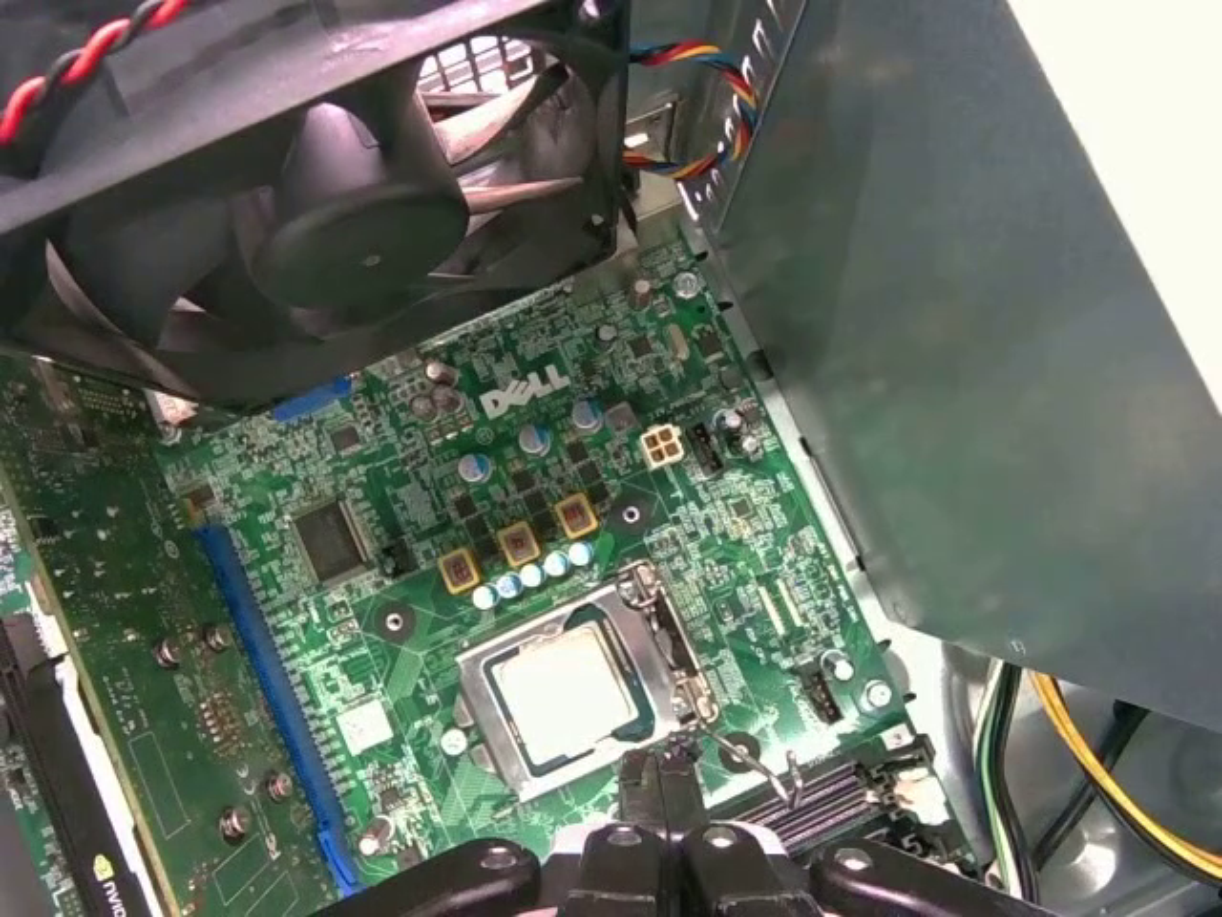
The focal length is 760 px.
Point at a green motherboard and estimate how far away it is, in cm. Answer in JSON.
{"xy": [447, 526], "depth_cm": 22.2}
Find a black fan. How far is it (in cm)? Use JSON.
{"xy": [308, 243], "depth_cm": 11.5}
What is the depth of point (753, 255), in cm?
20.6
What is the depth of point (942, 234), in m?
0.119
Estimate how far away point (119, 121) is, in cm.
8.2
